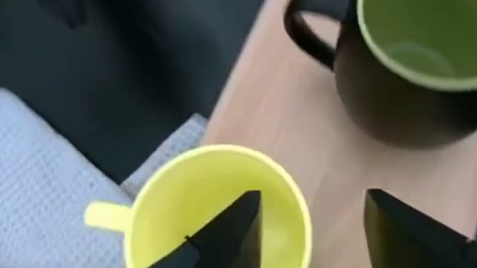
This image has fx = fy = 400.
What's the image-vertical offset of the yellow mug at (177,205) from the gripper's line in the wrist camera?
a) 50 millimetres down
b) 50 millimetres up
a

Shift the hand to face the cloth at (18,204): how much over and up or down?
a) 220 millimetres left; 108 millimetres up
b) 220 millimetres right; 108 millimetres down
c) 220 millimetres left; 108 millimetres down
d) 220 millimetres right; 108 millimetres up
c

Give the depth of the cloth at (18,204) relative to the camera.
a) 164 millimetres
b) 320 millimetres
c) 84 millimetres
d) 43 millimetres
b

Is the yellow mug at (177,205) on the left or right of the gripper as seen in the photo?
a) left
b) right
a

